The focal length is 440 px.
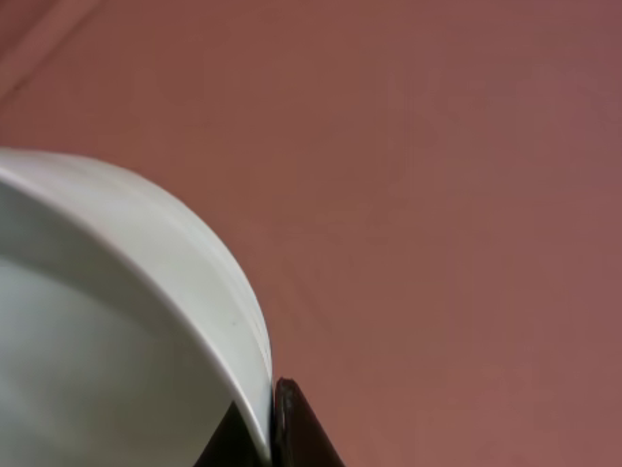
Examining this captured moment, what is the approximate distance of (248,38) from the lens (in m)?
0.349

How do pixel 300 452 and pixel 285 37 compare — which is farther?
pixel 285 37

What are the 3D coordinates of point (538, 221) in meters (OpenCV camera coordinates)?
(0.155, -0.008, 0.320)

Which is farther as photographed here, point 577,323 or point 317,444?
point 577,323

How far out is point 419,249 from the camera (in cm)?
33.2

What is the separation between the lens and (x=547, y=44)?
0.316 metres

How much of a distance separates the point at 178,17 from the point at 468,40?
22.7 centimetres

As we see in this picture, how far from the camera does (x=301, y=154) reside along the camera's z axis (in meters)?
0.345

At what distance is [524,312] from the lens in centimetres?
32.1

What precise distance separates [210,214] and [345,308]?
130 mm

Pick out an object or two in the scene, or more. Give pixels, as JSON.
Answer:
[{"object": "blurred pale bowl", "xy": [42, 335]}]

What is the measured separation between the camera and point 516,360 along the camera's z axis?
322 millimetres

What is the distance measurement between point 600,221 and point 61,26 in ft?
1.479

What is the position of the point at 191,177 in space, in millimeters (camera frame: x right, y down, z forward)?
(-100, -46, 357)

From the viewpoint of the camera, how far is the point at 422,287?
0.332m

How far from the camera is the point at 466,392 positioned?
327 mm

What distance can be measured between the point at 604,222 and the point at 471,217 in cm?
8.3

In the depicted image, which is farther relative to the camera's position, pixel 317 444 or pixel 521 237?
pixel 521 237
